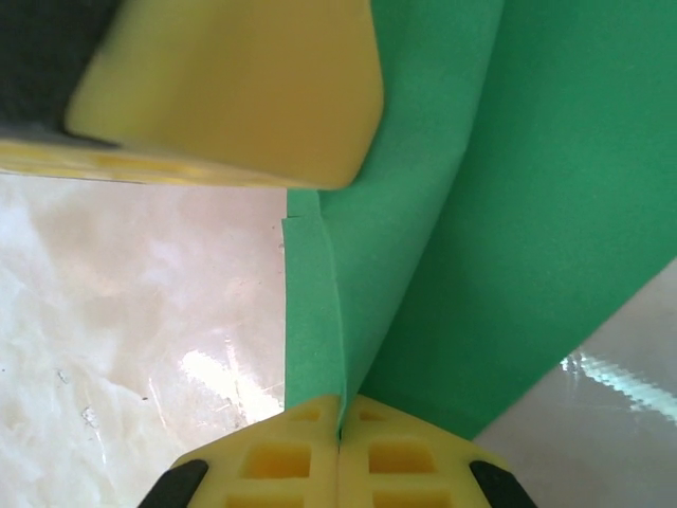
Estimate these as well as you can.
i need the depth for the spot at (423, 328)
Approximately 9.6 cm
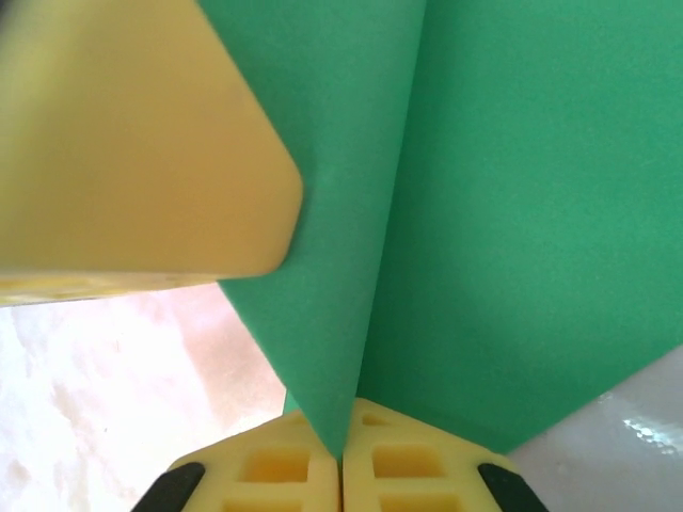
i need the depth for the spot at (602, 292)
Approximately 9.0 cm
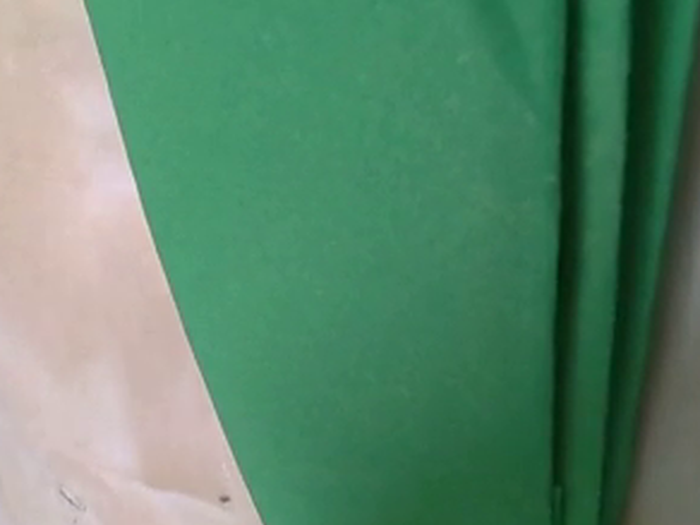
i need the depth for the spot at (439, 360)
Approximately 7.0 cm
